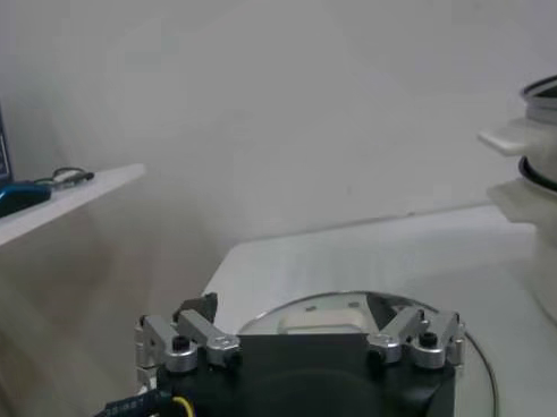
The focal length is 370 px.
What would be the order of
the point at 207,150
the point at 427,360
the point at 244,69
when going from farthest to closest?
1. the point at 207,150
2. the point at 244,69
3. the point at 427,360

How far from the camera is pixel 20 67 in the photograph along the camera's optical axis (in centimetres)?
72.6

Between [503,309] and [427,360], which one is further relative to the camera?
[503,309]

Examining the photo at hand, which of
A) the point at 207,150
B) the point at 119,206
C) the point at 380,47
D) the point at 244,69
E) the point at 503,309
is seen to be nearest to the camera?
the point at 503,309

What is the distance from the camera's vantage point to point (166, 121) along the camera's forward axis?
0.71 m

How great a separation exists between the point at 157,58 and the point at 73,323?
672mm

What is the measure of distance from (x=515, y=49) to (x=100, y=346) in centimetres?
106.2

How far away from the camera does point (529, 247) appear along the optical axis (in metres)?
0.50

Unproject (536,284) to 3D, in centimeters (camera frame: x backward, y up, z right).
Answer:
(-38.4, -7.9, 26.6)

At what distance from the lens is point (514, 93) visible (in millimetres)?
601

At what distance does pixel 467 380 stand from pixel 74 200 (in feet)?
1.56

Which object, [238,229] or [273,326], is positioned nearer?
[273,326]

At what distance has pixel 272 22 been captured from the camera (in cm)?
62.6

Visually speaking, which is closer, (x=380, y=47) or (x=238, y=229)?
(x=380, y=47)

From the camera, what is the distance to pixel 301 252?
65.3 cm

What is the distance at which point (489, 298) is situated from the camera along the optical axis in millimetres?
420

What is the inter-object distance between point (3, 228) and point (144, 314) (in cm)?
54.5

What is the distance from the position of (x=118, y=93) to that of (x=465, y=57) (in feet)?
2.02

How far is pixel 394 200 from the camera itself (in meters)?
0.69

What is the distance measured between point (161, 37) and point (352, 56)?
1.112 ft

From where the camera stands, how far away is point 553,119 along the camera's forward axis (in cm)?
28.9

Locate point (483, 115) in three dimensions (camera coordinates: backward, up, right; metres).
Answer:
(-0.618, 0.154, 0.339)

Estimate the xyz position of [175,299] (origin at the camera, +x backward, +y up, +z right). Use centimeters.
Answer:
(-83.5, -20.6, -23.3)
